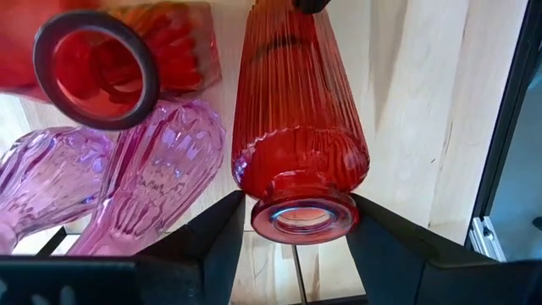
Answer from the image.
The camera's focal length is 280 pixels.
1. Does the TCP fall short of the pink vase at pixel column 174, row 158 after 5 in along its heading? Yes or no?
No
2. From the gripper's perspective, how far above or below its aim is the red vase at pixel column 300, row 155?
Up: 1.0 in
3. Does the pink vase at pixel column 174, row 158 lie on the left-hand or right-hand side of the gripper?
Left
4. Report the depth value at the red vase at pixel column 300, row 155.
3.3 in
